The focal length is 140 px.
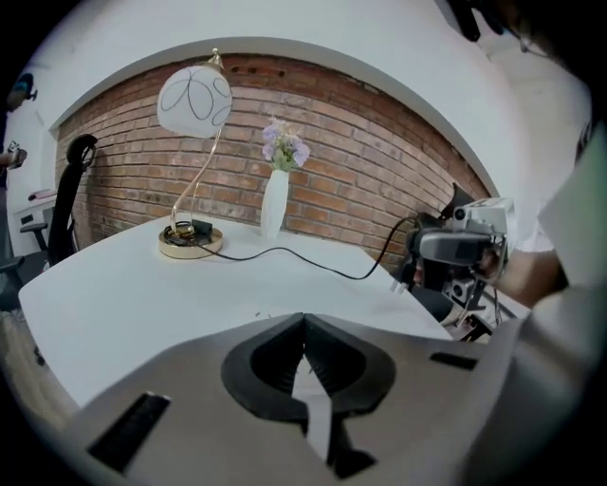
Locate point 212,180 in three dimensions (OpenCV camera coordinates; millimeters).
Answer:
(-357, -244, 480)

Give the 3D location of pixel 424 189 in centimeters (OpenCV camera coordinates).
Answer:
(61.4, -27.5, 58.1)

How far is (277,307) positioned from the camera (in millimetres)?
204

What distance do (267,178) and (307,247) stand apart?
0.977 feet

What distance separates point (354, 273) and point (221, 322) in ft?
1.056

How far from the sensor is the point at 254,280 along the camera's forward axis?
249mm

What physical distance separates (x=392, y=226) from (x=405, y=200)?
14.2 centimetres

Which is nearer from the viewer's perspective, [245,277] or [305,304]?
[305,304]

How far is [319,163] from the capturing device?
50.5 cm

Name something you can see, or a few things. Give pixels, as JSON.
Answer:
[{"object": "lamp", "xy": [193, 101]}]

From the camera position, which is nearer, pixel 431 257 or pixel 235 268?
pixel 431 257

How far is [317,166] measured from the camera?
0.508 meters

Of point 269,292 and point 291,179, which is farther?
point 291,179

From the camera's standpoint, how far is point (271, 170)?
1.625 ft

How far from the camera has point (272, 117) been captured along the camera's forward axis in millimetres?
423

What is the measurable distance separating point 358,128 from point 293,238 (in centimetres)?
51.4

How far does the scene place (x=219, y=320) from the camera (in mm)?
154

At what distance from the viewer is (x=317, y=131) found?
45.9 centimetres
